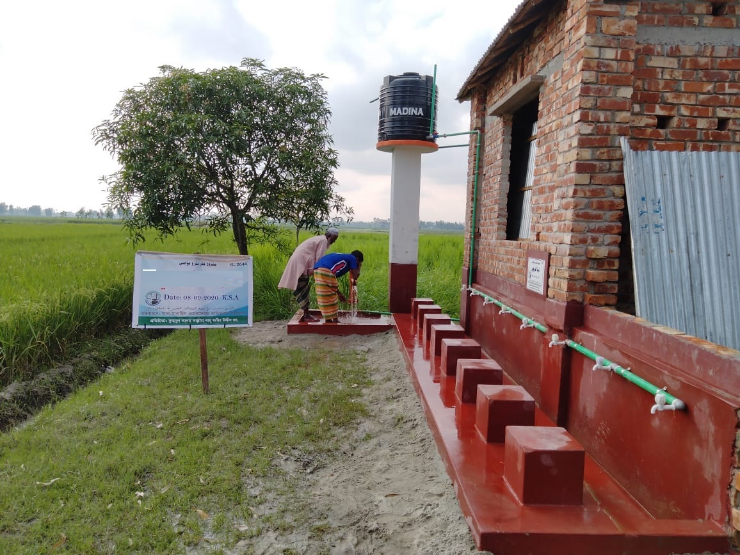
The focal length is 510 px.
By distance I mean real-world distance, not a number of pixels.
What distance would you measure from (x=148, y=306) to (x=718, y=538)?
465 cm

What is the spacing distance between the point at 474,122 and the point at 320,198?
3098mm

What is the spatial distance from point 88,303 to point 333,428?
4.49 meters

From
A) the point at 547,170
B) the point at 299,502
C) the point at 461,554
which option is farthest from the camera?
the point at 547,170

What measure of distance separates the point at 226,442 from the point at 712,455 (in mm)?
3091

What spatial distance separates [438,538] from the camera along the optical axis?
241 centimetres

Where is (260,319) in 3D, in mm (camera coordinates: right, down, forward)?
(-1870, 713, 8672)

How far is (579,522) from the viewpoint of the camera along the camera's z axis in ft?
7.54

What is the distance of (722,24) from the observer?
347 cm

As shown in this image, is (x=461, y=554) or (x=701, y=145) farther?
(x=701, y=145)

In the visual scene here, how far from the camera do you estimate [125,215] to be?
8.30m

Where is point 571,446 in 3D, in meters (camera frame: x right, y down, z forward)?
(0.98, 0.82, 2.45)

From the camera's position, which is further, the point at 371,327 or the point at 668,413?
the point at 371,327

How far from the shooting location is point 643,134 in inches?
141

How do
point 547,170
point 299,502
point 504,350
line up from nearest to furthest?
point 299,502, point 547,170, point 504,350

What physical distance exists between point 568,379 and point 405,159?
4691mm

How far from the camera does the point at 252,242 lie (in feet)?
31.7

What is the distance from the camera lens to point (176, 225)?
847 cm

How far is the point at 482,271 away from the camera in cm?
615

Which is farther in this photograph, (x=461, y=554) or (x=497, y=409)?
(x=497, y=409)

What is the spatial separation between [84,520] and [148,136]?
6360 millimetres

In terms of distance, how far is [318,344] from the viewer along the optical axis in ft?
22.1

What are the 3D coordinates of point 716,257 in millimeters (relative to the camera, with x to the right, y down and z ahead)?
(2141, -123, 3125)
